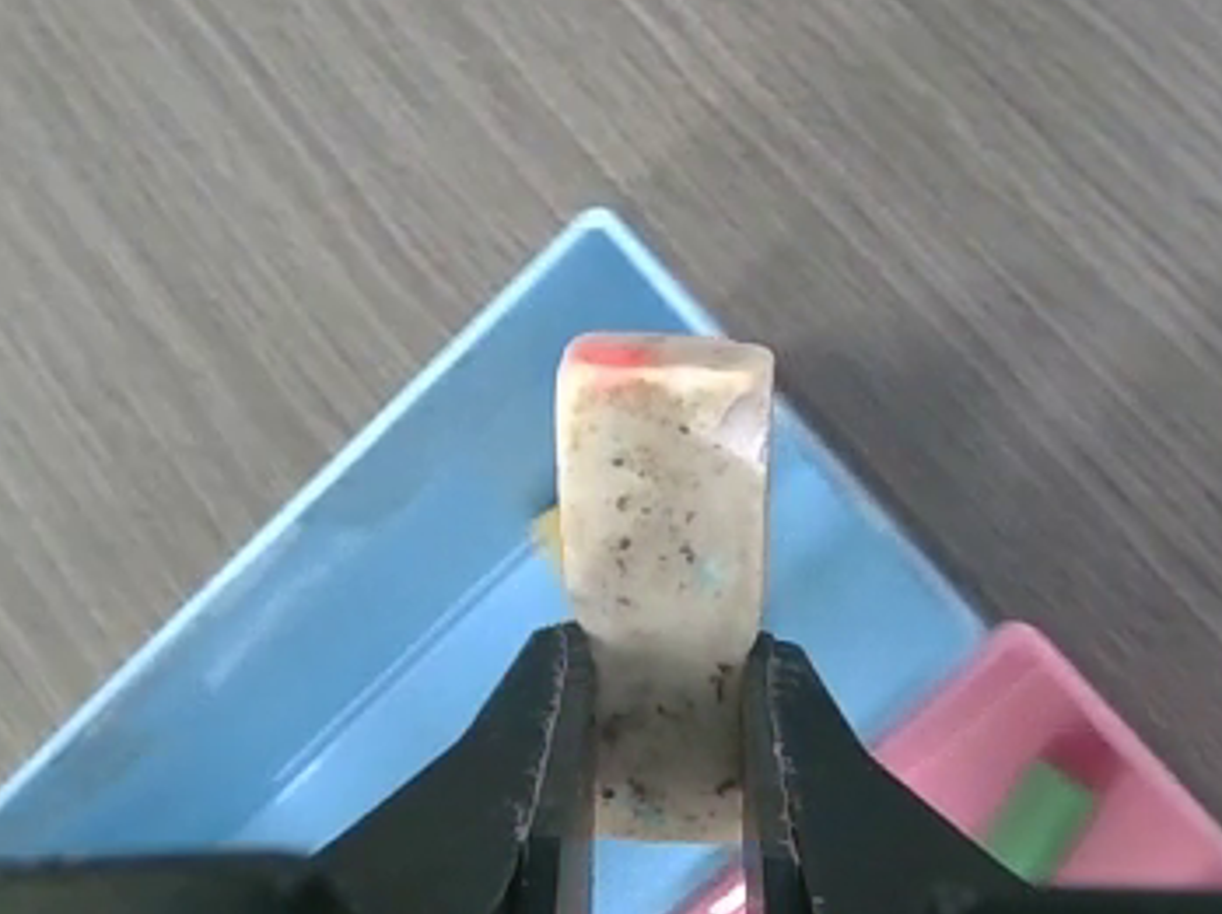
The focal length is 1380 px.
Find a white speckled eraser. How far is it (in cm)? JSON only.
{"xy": [667, 414], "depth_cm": 12.8}
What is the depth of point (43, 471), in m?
0.28
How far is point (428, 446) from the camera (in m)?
0.19
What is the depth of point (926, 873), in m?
0.08
